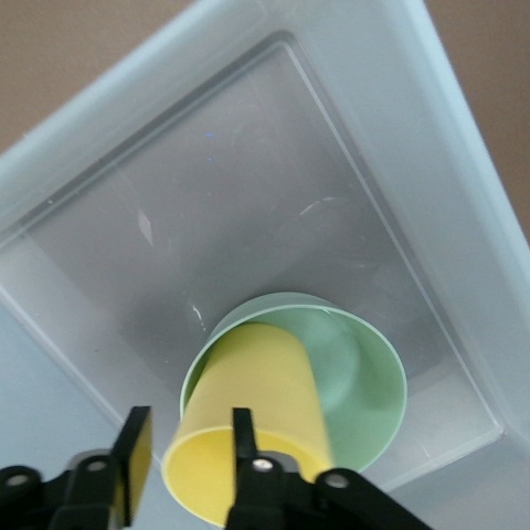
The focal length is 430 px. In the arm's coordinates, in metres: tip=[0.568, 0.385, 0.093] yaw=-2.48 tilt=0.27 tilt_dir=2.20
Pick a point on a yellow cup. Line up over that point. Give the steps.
Yellow cup: at (256, 369)
Where the gripper would land: (197, 354)
Offset right in the image ≈ 0.029 m
Offset up in the image ≈ 0.001 m
Image right, in the arm's axes = (cos(yaw), sin(yaw)) = (cos(-2.48), sin(-2.48)) = (-0.789, -0.614)
Image up, in the arm's axes = (-sin(yaw), cos(yaw)) = (0.614, -0.789)
Move = offset right * image right + offset up * image up = 0.029 * (-0.789, -0.614) + 0.001 * (0.614, -0.789) = (-0.022, -0.019) m
Target = tip + move = (0.568, 0.385) + (-0.022, -0.019) = (0.546, 0.366) m
Distance to move = sqrt((-0.022)^2 + (-0.019)^2) = 0.029 m
Lined up already (within 0.02 m)? 0.029 >= 0.02, so no
